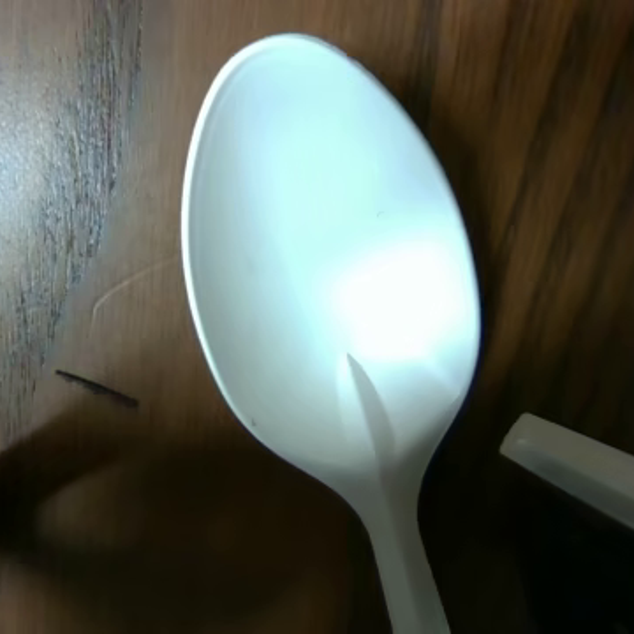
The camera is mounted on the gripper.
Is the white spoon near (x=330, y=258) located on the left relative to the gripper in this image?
Nope

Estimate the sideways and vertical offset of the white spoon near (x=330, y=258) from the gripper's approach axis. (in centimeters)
1.4 centimeters to the right / 4.3 centimeters up

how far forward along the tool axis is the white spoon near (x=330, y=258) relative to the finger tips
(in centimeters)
0.8 centimeters

